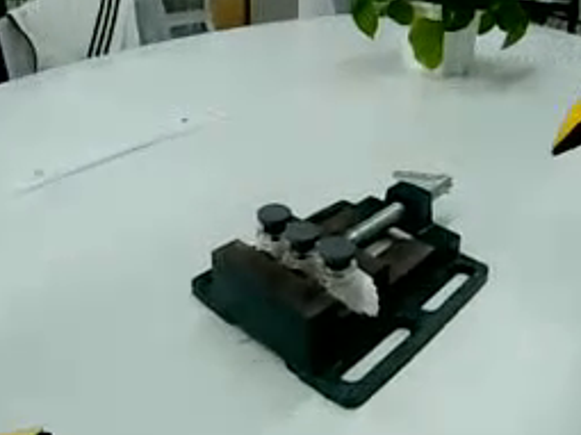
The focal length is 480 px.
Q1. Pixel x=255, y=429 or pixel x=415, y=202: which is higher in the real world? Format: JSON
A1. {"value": "pixel x=415, y=202"}

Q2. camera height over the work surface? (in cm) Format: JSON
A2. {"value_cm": 19.5}

